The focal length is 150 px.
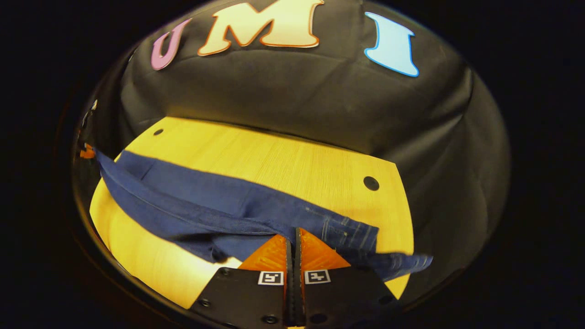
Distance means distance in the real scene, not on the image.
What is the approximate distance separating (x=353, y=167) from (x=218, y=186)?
37.3 cm

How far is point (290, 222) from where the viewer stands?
0.267m

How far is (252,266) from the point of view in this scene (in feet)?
0.249

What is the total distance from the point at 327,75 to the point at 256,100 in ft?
0.699

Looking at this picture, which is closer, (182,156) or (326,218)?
(326,218)

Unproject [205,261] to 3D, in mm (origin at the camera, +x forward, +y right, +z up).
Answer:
(181, -155, -191)

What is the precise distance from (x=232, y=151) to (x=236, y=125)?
166 millimetres

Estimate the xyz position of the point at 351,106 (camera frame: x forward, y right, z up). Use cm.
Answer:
(35.1, 16.7, 19.7)

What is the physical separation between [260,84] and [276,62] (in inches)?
3.29

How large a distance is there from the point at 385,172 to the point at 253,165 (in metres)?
0.422

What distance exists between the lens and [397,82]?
259 millimetres

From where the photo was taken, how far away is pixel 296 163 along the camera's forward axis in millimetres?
404

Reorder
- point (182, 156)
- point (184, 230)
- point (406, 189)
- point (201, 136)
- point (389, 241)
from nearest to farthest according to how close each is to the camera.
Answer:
point (184, 230) → point (389, 241) → point (182, 156) → point (201, 136) → point (406, 189)

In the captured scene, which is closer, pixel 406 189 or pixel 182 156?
pixel 182 156

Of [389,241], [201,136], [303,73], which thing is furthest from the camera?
[201,136]

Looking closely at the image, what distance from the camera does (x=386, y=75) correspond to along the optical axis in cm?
25.4

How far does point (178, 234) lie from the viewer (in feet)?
0.627

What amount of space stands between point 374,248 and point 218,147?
0.517 metres

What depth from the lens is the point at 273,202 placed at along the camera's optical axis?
0.976ft

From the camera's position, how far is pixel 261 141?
0.458 metres

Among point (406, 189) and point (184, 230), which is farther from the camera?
point (406, 189)

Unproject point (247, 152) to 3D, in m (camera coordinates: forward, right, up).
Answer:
(0.414, -0.129, 0.055)

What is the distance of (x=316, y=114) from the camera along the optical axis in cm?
39.0
